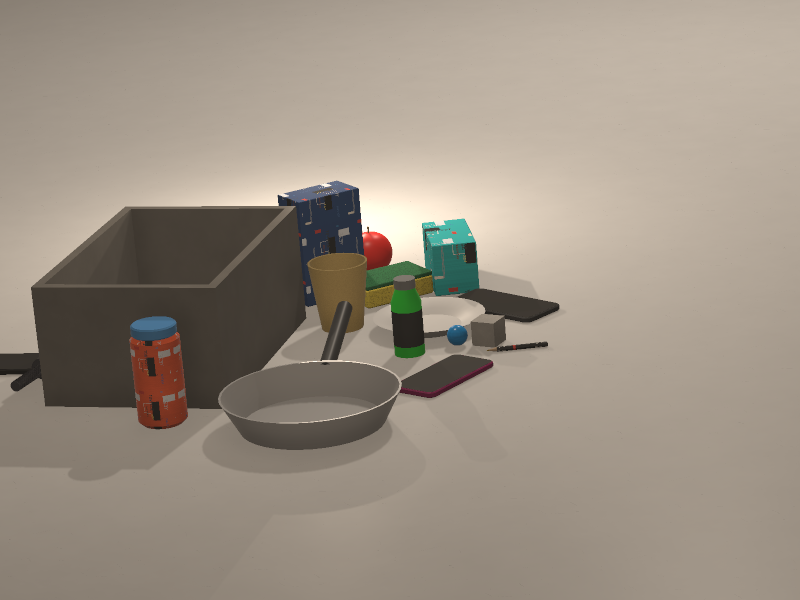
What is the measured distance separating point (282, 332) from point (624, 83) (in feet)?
4.937

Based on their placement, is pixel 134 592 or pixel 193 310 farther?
pixel 193 310

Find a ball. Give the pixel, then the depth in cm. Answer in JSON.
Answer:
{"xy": [457, 335], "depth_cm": 409.0}

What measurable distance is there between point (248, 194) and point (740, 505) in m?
1.668

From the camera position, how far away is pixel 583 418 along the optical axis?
3790 mm

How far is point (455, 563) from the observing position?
11.053ft

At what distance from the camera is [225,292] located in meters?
3.919

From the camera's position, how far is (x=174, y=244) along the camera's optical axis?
4279 mm

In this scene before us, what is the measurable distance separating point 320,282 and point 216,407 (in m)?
0.321

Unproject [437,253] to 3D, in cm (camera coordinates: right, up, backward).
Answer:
(5.5, 6.8, -431.0)

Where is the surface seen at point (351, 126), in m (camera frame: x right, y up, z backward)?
(-0.088, 0.314, -5.330)

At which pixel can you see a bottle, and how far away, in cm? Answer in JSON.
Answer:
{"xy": [407, 318], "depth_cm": 405.4}

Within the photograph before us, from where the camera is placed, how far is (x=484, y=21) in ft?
19.940

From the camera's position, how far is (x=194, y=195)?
4965 millimetres

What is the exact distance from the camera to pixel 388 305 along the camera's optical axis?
13.919ft

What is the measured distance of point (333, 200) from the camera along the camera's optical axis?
4311 millimetres

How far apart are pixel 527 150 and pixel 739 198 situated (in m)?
0.507

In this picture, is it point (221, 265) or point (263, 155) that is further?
point (263, 155)

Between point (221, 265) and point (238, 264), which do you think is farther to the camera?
point (221, 265)
